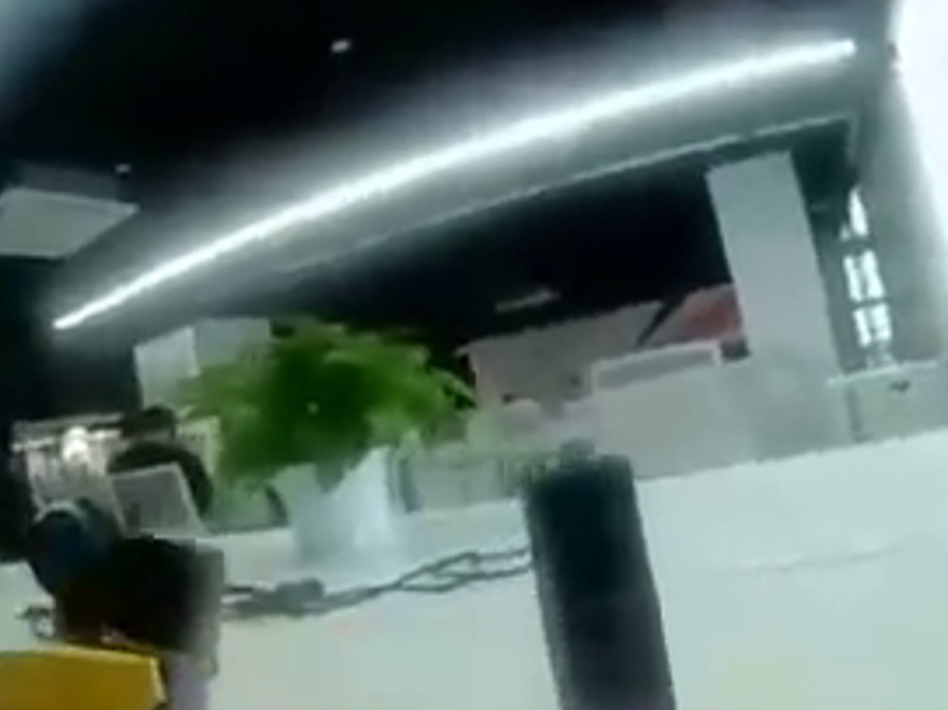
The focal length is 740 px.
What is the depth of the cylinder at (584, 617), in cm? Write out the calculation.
True size: about 3.4 cm
Edges: (542, 626), (658, 602)
Apparent size = sqrt((658 - 542)^2 + (626 - 602)^2) = 118 px
Depth = focal length * true size / apparent size = 740 * 3.4 / 118 = 21.3 cm
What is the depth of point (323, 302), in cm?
509.6
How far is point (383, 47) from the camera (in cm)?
292.0
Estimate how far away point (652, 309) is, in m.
5.047
